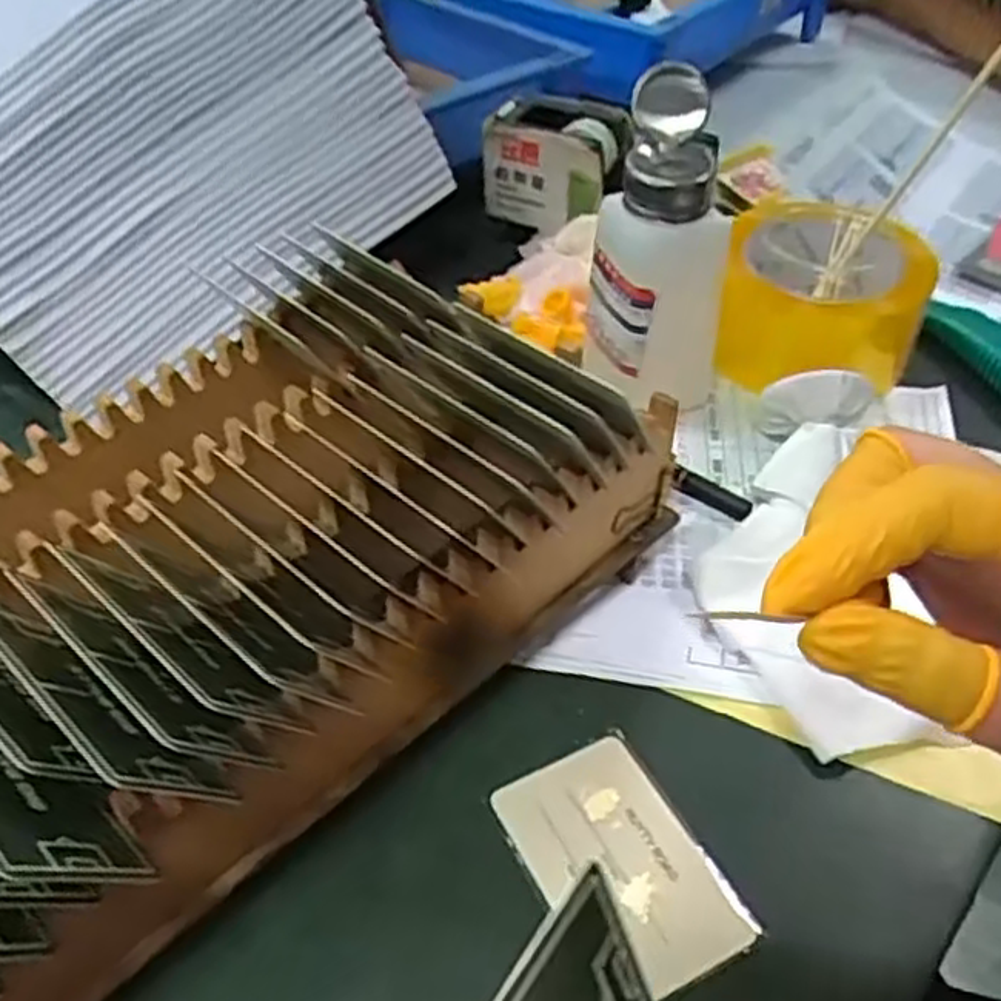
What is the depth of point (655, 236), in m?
0.419
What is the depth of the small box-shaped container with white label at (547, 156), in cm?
57.1
